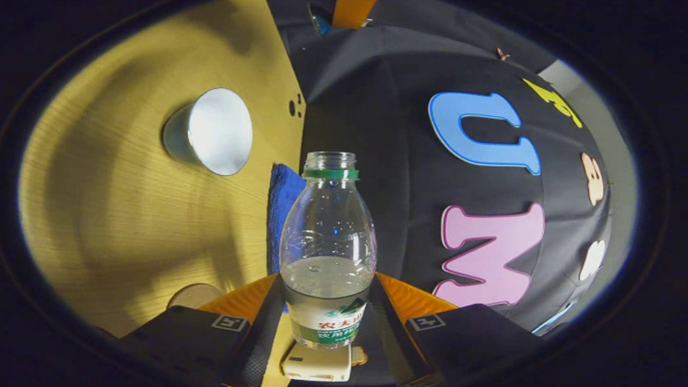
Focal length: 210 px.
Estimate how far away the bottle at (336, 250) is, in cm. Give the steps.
Real span ≈ 5.7 cm
Edges: (279, 250), (376, 250)
Apparent span = 376 − 279 = 97 px
Depth = focal length × real span ÷ apparent span = 210 × 5.7 ÷ 97 = 12.3 cm
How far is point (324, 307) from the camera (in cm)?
11.8
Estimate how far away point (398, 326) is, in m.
0.081
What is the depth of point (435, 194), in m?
0.500
